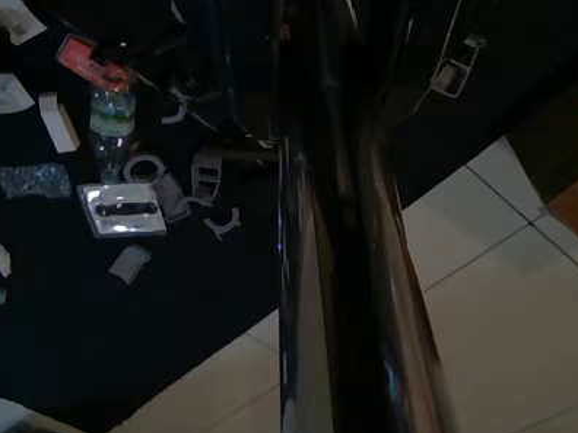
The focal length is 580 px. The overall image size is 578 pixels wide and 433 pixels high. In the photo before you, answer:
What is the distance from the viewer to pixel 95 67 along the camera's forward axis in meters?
0.783

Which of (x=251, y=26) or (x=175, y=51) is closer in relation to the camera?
(x=251, y=26)

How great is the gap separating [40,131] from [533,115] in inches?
27.73

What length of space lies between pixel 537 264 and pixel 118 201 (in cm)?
70.5

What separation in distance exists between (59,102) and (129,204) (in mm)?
190

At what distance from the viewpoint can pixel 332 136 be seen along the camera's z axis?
7.7cm

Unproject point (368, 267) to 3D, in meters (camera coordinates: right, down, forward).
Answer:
(0.009, 0.006, 0.073)

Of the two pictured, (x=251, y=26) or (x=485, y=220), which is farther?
(x=485, y=220)

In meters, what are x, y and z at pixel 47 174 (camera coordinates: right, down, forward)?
(-0.372, -0.067, 0.902)

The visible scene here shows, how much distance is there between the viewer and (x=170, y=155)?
881 mm

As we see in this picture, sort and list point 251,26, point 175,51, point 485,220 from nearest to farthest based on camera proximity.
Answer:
point 251,26 → point 175,51 → point 485,220

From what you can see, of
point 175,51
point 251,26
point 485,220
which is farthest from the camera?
point 485,220

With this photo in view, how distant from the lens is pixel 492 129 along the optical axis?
2.818 feet

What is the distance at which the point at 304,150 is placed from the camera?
79mm

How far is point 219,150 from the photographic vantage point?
859 millimetres

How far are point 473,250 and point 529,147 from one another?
0.252 meters

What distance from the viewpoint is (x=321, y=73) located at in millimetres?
82

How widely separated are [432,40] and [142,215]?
2.942 feet

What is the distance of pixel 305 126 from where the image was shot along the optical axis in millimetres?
80

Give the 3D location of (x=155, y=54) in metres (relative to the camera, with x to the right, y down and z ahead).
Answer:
(-0.178, -0.217, 0.778)

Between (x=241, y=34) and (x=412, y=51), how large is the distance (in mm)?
23

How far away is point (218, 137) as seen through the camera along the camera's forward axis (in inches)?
33.92

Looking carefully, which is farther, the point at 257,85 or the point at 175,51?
the point at 175,51
